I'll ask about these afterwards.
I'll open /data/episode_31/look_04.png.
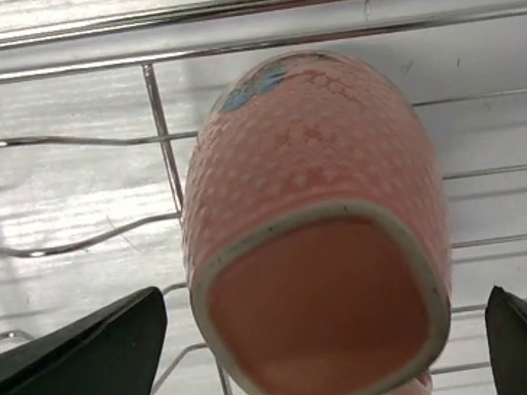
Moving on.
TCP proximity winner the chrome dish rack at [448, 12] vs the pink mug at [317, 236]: the pink mug
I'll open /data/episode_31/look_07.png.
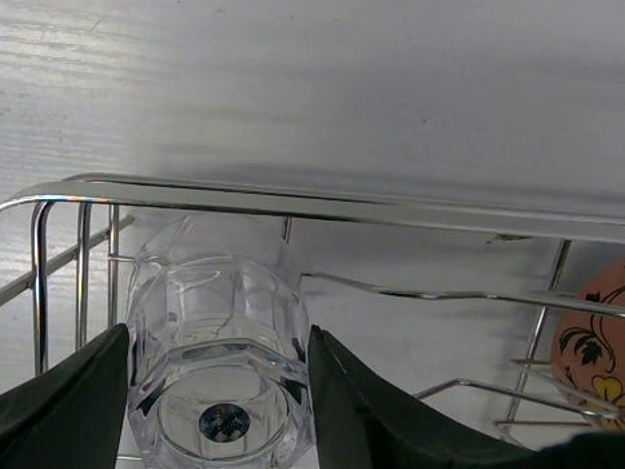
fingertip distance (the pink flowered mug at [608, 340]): 0.140 m
